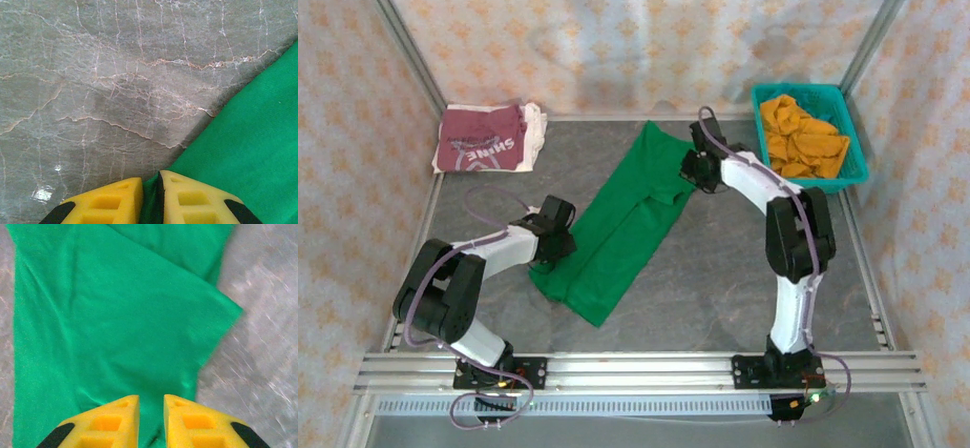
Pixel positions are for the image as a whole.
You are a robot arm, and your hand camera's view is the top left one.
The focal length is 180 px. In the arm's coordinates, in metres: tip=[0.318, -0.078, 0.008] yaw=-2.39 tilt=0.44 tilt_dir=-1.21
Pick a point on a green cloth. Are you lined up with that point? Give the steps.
Green cloth: pixel (247, 140)
Spot straight below the gripper: (149, 180)
Gap right in the image ≈ 0.050 m
Gap up in the image ≈ 0.019 m
Image right, in the arm's axes = (cos(yaw), sin(yaw)) = (cos(-2.39), sin(-2.39)) = (-0.731, -0.683)
Image up, in the arm's axes = (-sin(yaw), cos(yaw)) = (0.683, -0.731)
Move = gap right × image right + gap up × image up = 0.050 × (-0.731, -0.683) + 0.019 × (0.683, -0.731) = (-0.024, -0.048) m
New position = tip + move = (0.318, -0.078) + (-0.024, -0.048) = (0.294, -0.126) m
Distance to move = √((-0.024)² + (-0.048)²) = 0.054 m
Lined up (within 0.02 m)? 0.054 ≥ 0.02, so no
